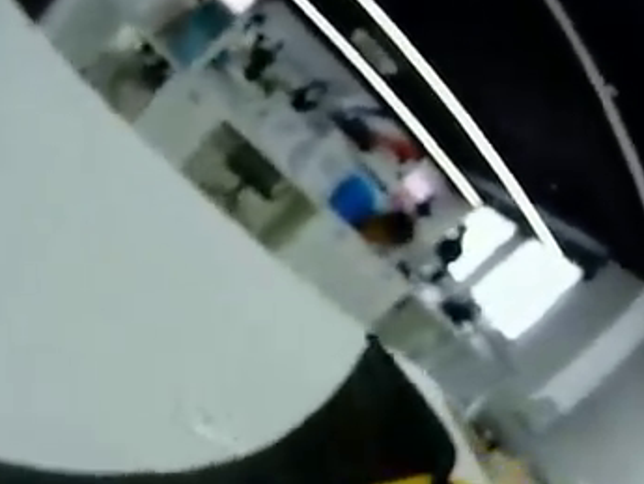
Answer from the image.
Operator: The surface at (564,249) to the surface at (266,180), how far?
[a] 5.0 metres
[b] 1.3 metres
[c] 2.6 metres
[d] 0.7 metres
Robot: [a] 5.0 metres
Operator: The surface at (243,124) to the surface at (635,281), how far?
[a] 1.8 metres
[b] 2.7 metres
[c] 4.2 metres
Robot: [c] 4.2 metres
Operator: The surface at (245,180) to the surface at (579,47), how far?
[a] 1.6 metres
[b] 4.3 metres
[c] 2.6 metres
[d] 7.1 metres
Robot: [c] 2.6 metres
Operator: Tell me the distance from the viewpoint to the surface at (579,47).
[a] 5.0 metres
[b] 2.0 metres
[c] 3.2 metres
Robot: [b] 2.0 metres
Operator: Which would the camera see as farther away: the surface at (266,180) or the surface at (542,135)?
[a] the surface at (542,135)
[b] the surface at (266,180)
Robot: [a] the surface at (542,135)
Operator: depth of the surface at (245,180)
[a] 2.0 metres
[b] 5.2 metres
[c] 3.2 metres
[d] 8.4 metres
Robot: [c] 3.2 metres
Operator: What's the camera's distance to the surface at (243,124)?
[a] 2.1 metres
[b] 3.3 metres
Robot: [a] 2.1 metres
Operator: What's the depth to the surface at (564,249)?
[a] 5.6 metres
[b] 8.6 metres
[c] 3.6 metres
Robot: [a] 5.6 metres
